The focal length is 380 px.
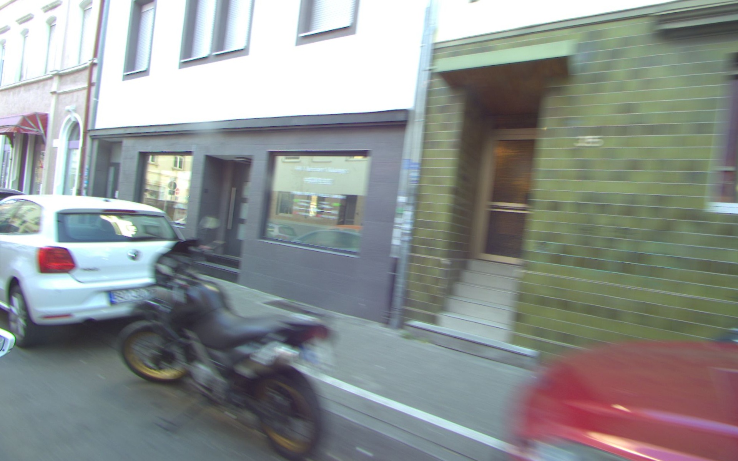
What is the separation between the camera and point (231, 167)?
8.56 meters

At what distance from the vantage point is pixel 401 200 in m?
5.58

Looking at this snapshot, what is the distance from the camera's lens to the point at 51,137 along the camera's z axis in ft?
41.0

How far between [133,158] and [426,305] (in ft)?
28.3

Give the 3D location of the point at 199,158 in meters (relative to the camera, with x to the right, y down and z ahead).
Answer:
(-3.74, -1.74, 8.27)

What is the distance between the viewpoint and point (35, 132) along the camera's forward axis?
12.4 m

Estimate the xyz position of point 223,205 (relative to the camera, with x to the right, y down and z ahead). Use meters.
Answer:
(-3.34, -0.77, 8.63)

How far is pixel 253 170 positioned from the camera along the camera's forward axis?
7.37 metres

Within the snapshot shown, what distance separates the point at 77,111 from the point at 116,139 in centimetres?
283

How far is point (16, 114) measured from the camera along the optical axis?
47.2 ft

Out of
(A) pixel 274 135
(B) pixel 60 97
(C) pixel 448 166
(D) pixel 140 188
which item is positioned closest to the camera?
(C) pixel 448 166

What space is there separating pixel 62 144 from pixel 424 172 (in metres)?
12.9

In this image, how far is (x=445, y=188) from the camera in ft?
17.5

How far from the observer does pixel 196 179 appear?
831cm

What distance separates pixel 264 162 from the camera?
23.6ft

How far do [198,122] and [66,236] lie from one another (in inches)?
216

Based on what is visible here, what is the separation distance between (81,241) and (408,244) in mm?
3824

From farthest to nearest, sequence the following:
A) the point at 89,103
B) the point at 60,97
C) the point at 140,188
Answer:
the point at 60,97, the point at 89,103, the point at 140,188

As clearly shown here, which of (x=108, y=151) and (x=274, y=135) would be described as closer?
(x=274, y=135)

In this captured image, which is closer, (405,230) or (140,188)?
(405,230)

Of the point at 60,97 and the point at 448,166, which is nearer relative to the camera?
the point at 448,166

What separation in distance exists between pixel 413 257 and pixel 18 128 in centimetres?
1402

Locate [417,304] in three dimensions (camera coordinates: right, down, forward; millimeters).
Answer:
(670, 885, 5460)
